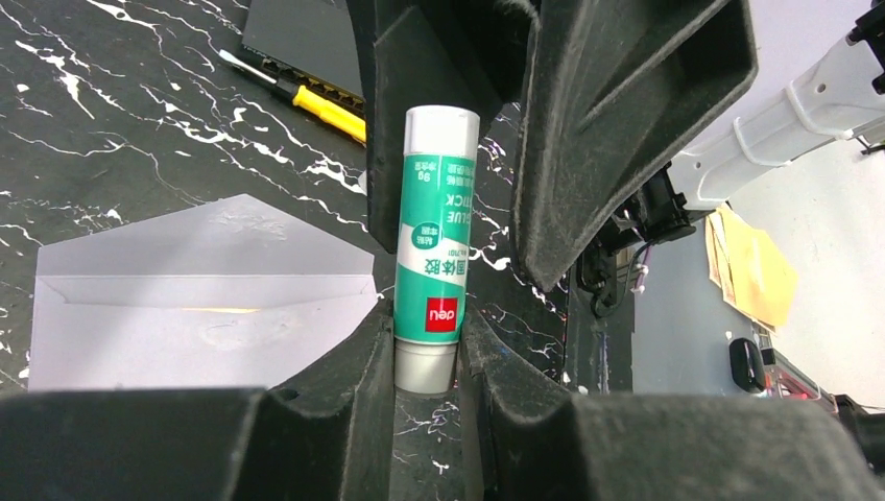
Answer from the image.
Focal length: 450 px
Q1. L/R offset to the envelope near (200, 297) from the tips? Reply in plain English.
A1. Best guess: 6.0 in to the left.

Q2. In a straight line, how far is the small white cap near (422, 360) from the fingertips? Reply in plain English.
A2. Approximately 1.3 in.

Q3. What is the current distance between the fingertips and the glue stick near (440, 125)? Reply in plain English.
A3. Approximately 2.5 in.

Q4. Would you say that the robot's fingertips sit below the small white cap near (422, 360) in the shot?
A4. No.

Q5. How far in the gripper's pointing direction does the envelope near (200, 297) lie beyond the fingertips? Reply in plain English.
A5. Roughly 3.4 in.

